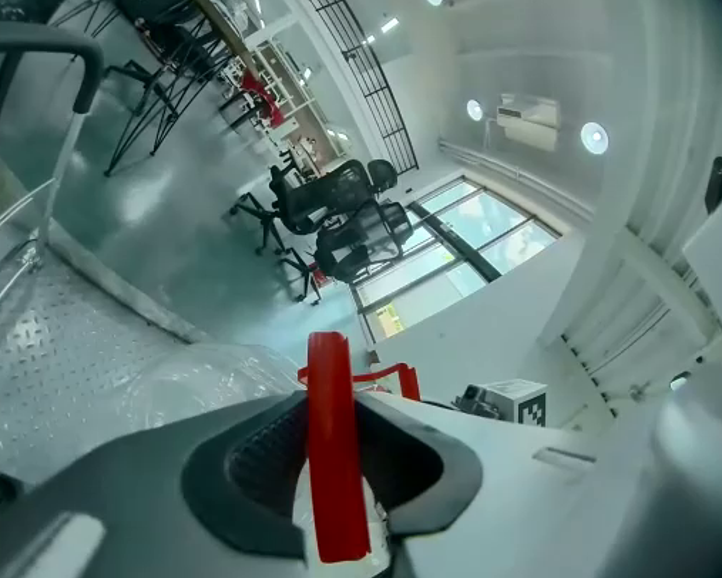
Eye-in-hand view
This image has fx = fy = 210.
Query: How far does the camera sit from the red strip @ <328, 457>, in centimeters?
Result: 7.4 cm
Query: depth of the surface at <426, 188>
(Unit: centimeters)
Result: 550.0 cm
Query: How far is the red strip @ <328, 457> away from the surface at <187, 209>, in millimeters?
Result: 1361 mm
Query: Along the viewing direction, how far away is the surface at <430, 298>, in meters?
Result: 4.045 m
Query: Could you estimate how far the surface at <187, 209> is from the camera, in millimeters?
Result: 918 mm
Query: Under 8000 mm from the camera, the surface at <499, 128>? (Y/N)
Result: Y
